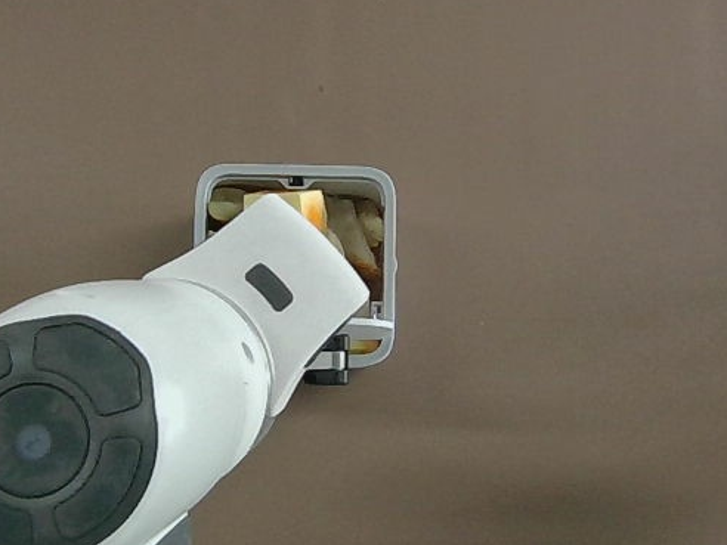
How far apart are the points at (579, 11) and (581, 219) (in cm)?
19.3
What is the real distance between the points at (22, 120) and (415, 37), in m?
0.358
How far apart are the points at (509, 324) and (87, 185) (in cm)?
38.8
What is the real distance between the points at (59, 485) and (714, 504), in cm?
70.9
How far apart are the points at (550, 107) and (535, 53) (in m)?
0.053
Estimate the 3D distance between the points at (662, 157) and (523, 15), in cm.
17.8
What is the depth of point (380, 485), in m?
0.857
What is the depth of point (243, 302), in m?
0.425
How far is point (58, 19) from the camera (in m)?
0.912
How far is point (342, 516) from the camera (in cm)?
85.3
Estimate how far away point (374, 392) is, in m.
0.865
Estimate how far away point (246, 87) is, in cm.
90.2
